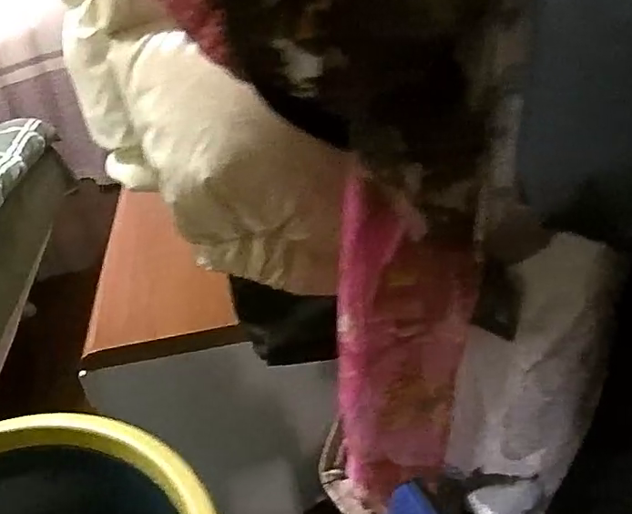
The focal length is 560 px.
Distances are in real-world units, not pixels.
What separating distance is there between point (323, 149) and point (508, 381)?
10.5 centimetres

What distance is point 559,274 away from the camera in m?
0.15

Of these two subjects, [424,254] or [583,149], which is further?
[424,254]

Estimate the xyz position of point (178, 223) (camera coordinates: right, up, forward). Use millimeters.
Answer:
(-63, 16, 252)

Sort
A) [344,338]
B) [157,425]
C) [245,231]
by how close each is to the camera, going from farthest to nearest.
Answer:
[157,425] → [245,231] → [344,338]

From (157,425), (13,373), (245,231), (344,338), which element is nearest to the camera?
(344,338)

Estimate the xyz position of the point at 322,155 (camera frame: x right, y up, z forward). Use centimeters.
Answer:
(0.3, 3.8, 21.0)

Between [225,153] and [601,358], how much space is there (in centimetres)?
14.9

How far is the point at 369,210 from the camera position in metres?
0.17

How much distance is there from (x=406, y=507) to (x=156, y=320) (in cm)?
55.4

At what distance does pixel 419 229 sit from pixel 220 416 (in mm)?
523

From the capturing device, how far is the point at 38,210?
169.1cm

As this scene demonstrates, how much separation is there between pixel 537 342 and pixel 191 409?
20.81 inches

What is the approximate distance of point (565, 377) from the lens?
0.15 metres

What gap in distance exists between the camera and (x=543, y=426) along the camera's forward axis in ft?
0.53

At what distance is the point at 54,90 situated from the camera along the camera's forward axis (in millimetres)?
2612

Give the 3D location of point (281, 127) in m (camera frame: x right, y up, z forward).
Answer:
(-0.011, 0.048, 0.203)

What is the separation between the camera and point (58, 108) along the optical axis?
2.65 meters

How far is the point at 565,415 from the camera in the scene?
6.14 inches

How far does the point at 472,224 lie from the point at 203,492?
0.18m

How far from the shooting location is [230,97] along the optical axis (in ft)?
0.67

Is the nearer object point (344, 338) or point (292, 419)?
point (344, 338)

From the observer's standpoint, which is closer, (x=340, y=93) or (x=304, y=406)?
(x=340, y=93)
